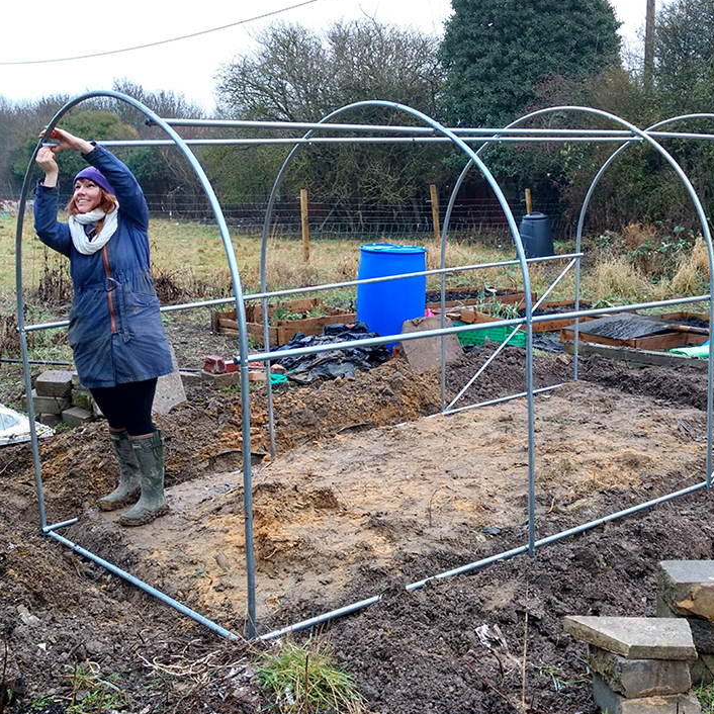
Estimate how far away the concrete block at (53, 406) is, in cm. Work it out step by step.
Opposite edges: (33, 402), (70, 407)
Physical size ≈ 27.5 cm
Apparent size = √((70 - 33)² + (407 - 402)²) = 37 px
Focal length ≈ 800 px
Depth = focal length · physical size / apparent size = 800 · 27.5 / 37 = 594.6 cm
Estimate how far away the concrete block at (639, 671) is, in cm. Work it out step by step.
Opposite edges: (589, 667), (691, 684)
Physical size ≈ 33.4 cm
Apparent size = √((691 - 589)² + (684 - 667)²) = 103 px
Depth = focal length · physical size / apparent size = 800 · 33.4 / 103 = 259.4 cm
